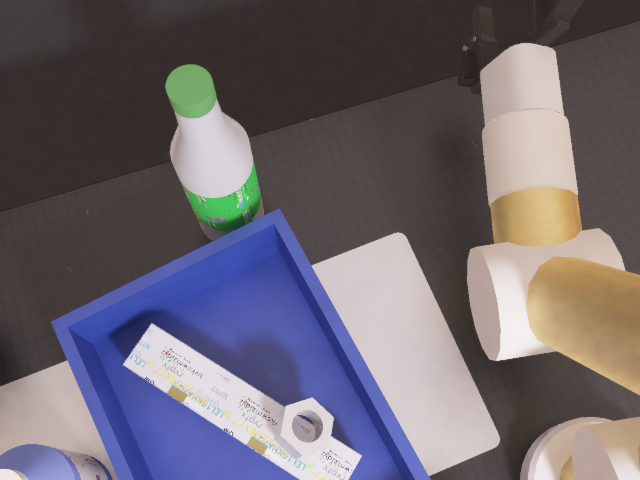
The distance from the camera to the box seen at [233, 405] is 61.0 cm.
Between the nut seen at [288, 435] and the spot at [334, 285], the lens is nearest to the nut seen at [288, 435].
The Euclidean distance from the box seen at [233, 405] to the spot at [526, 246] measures 25.7 cm.
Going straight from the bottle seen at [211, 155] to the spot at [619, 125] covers 41.2 cm.
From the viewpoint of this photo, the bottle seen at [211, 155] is 54.5 cm away.
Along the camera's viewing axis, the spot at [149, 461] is 63.5 cm out.
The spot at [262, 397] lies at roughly 61.2 cm from the camera.
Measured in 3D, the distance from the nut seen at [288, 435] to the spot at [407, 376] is 13.3 cm.
